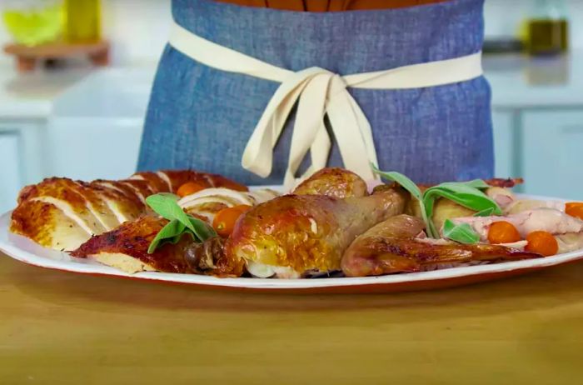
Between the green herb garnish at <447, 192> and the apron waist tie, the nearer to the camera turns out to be the green herb garnish.
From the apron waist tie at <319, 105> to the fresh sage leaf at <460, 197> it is 0.29 m.
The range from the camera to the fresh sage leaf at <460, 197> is 1.34 m.
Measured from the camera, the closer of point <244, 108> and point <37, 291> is point <37, 291>.
